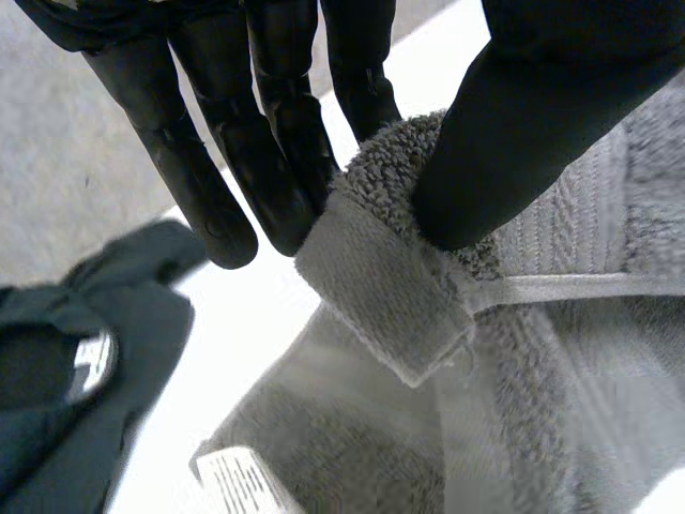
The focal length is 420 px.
The range from the camera to the spot at pixel <146, 198> is 643 mm.
From the viewpoint of this photo, the spot at pixel <324, 51> is 747 mm away.
From the camera's viewpoint, the farther of the spot at pixel <136, 398> and the spot at pixel <394, 75> is the spot at pixel <394, 75>.
Comparing the spot at pixel <87, 90> and the spot at pixel <259, 343>, the more distant object is the spot at pixel <87, 90>.
The estimated depth of the spot at pixel <2, 332> from the camera is 332 mm.
